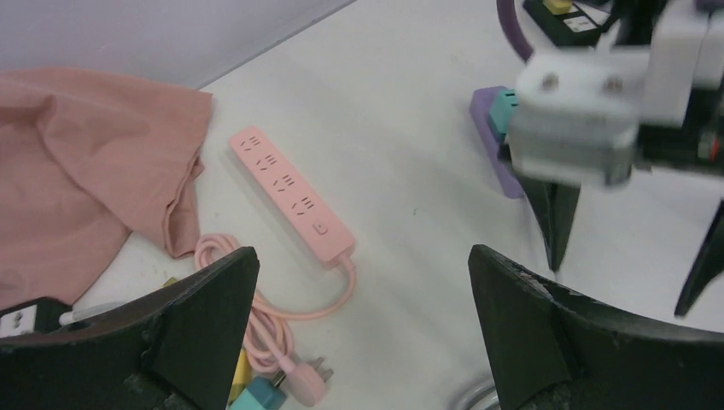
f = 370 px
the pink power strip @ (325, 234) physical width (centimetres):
4.4
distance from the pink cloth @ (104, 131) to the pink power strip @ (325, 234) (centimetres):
31.4
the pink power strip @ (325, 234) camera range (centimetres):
40.1
